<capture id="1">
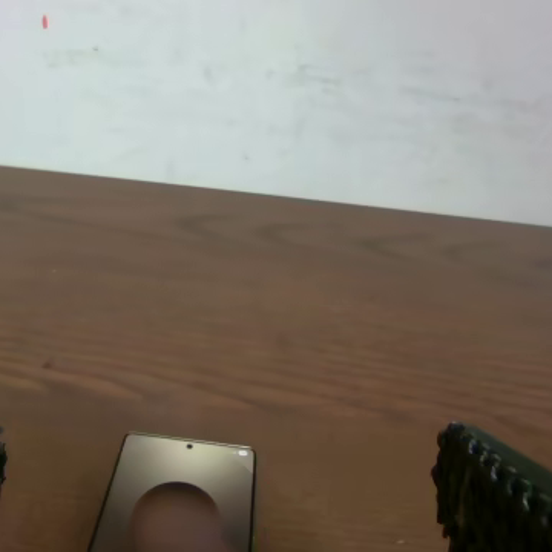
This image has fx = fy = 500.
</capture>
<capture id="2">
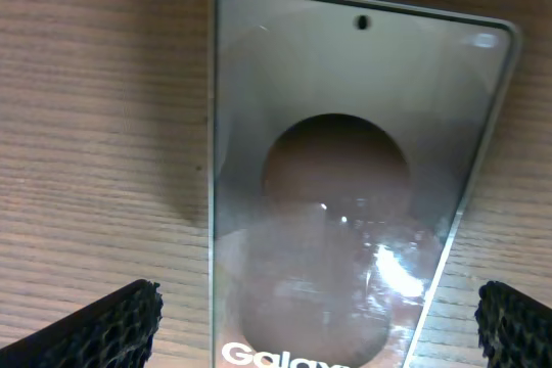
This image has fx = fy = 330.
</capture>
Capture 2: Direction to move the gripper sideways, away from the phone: left.
